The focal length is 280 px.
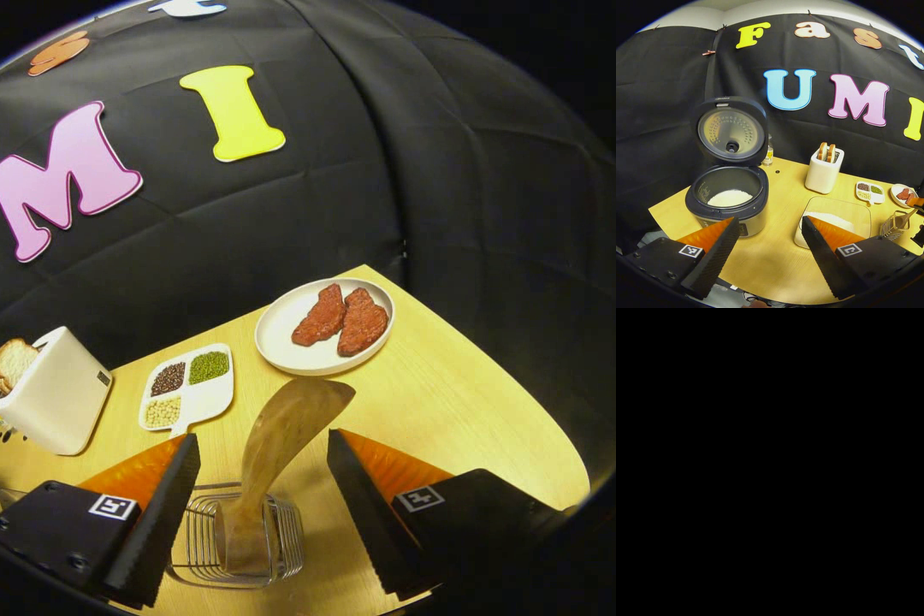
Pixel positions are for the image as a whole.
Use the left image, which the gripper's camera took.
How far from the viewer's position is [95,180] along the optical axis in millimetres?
372

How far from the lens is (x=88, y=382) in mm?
354

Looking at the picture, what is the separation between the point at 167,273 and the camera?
0.533m

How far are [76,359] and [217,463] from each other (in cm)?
34.0

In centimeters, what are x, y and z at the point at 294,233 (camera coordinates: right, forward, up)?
(-2.7, 62.7, 20.1)

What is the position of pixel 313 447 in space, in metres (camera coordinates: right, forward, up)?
(0.012, 0.244, -0.158)

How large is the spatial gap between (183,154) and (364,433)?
62.7cm

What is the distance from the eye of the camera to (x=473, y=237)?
23.94 inches

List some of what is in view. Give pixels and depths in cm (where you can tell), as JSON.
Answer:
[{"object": "plate", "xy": [324, 329], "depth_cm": 38.5}, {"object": "chopstick holder", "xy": [238, 547]}, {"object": "divided dish", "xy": [187, 389], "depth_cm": 34.7}, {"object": "wooden spoon", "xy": [277, 445]}, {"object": "toaster", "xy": [55, 402], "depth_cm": 25.5}]

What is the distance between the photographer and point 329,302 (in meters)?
0.435

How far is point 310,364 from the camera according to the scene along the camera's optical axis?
34.3 centimetres

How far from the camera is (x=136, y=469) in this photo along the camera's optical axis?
0.259ft

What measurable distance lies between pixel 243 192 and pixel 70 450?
2.182 ft

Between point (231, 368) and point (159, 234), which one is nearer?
point (231, 368)

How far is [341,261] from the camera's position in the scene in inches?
28.23

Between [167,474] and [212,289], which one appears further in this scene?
[212,289]

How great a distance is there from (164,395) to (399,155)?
82.3 centimetres

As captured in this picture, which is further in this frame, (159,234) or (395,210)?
(395,210)
